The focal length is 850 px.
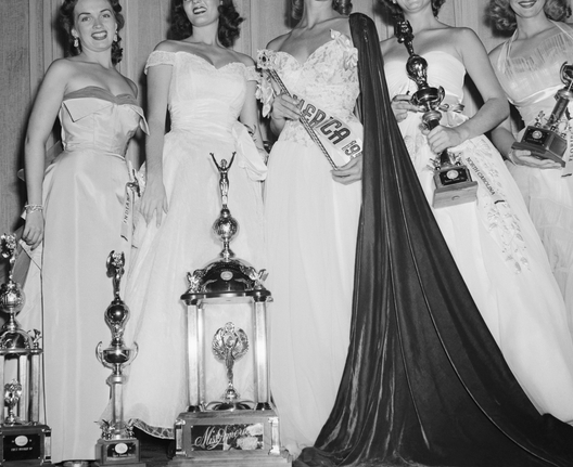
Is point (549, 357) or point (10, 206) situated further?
point (10, 206)

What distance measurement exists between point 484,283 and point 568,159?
623mm

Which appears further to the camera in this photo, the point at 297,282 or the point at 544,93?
the point at 544,93

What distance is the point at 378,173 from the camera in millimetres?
2675

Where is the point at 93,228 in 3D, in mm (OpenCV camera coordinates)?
(-657, -19, 2908)

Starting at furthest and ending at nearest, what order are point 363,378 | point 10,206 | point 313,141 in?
point 10,206 → point 313,141 → point 363,378

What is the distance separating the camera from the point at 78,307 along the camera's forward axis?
9.20 ft

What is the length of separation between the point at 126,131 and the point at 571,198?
1.63 meters

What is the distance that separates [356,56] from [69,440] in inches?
62.9

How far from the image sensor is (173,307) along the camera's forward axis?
9.24ft

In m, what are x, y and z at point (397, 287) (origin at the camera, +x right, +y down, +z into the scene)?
(0.33, 0.16, 2.55)

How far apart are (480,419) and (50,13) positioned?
2.89 m

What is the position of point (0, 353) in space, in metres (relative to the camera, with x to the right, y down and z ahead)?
(-0.87, 0.36, 2.61)

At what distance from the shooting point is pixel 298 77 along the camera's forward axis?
3.01 metres

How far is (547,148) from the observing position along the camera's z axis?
2989 millimetres

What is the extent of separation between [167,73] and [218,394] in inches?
46.3

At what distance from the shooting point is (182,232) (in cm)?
290

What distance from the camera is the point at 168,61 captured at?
3103 mm

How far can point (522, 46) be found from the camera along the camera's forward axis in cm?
334

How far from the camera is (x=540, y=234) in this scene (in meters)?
3.05

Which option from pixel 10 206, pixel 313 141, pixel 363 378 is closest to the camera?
pixel 363 378

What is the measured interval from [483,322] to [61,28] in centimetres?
266
